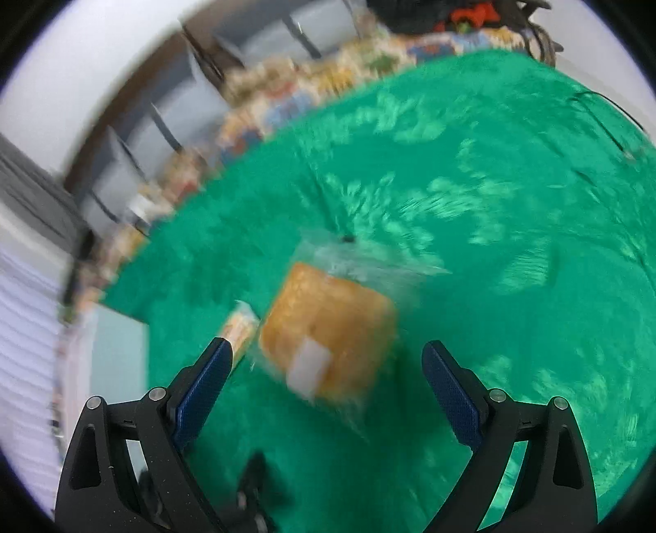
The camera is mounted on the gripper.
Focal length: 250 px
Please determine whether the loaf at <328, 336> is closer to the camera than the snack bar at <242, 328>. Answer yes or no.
Yes.
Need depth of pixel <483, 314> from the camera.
0.148 m.
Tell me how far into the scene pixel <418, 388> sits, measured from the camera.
0.148 m.
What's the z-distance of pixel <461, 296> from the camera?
0.162 m.
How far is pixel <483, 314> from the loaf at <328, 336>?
0.107 m.
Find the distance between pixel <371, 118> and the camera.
0.311 m.
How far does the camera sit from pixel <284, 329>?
0.159 m.
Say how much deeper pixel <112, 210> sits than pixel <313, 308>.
0.909 m.
